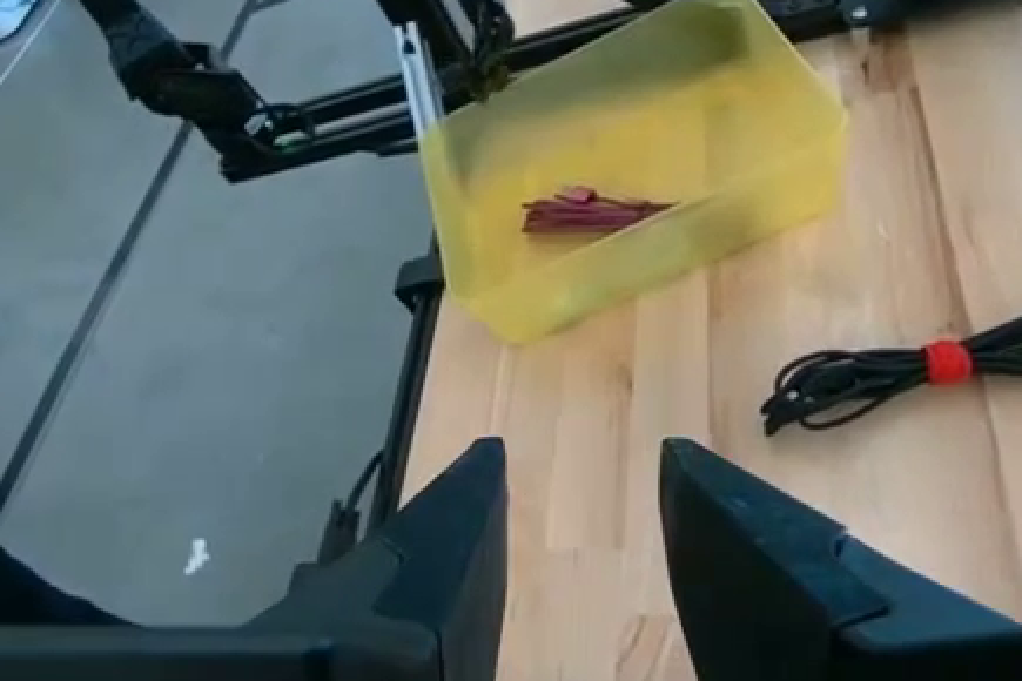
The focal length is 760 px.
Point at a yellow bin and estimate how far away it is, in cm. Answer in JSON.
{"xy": [684, 116], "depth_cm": 56.8}
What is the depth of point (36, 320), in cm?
244.2
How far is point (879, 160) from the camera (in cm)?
47.9
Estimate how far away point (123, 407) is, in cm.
201.8
